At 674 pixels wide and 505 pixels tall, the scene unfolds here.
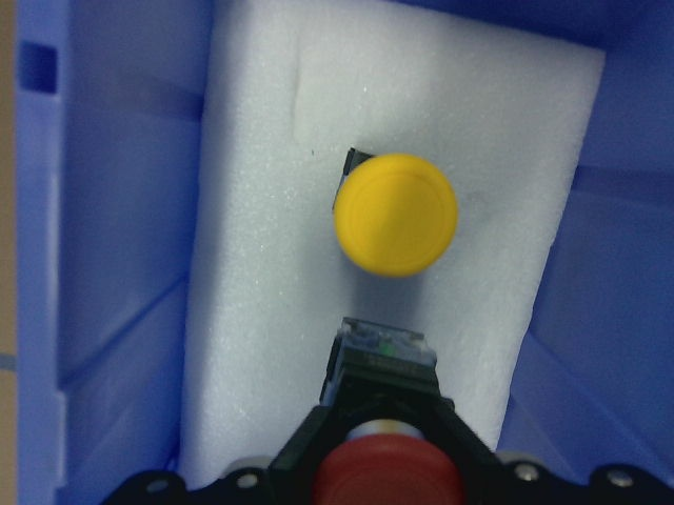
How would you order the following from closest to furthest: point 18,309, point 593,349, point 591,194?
point 18,309 < point 593,349 < point 591,194

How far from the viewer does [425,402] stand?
0.467ft

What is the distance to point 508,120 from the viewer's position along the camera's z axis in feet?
0.724

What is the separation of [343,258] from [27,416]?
0.139m

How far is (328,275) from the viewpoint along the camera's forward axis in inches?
9.27

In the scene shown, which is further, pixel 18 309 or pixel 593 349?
pixel 593 349

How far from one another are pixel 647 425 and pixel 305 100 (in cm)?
17.8

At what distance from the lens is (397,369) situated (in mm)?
155

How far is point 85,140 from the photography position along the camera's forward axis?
131mm

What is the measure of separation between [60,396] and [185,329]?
0.102 metres

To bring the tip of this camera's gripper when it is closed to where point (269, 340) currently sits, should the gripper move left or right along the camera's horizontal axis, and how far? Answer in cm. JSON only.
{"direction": "left", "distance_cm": 4.8}

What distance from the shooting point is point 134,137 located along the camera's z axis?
0.523ft

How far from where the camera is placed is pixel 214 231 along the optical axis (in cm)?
23.0

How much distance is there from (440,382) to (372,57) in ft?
0.525

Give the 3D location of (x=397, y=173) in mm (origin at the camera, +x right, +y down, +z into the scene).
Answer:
(17, -24, 146)

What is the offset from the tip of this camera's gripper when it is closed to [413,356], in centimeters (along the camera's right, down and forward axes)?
(1.3, -2.3, 0.7)

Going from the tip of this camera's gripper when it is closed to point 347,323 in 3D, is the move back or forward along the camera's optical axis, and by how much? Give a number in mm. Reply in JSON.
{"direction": "forward", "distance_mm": 27}

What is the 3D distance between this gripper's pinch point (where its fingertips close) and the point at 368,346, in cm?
2.7

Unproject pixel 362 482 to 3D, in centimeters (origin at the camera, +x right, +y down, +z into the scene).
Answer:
(0.5, 5.2, 11.0)

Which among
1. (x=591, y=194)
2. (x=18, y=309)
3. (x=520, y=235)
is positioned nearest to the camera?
(x=18, y=309)

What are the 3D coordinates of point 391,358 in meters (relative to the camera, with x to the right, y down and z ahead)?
(0.017, 0.035, 0.163)

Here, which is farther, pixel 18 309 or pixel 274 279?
pixel 274 279

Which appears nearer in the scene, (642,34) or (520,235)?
(642,34)

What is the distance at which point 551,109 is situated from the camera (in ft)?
0.721

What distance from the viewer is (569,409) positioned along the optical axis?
0.195 m

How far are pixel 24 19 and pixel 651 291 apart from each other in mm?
193

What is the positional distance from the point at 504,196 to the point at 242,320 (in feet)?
0.455
